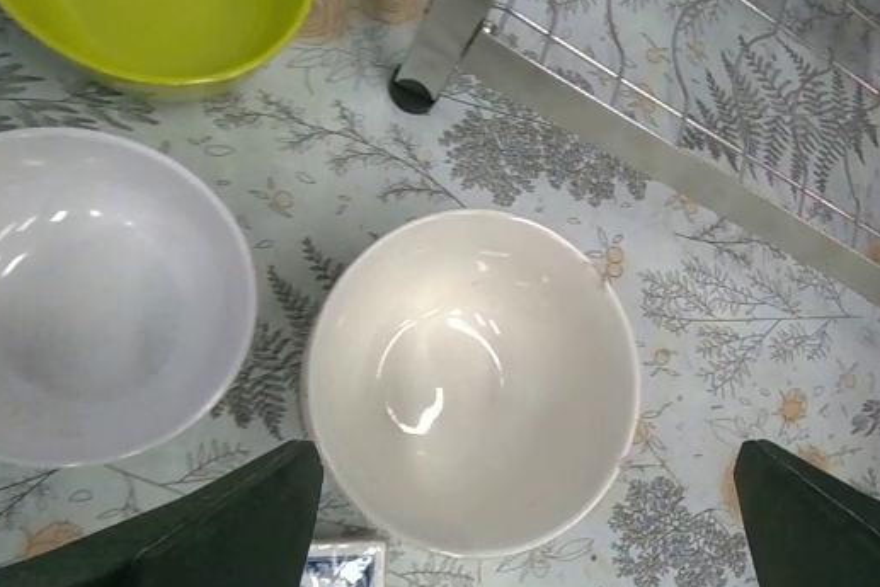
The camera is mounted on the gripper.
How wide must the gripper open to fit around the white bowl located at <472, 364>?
115 mm
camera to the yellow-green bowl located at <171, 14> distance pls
296 mm
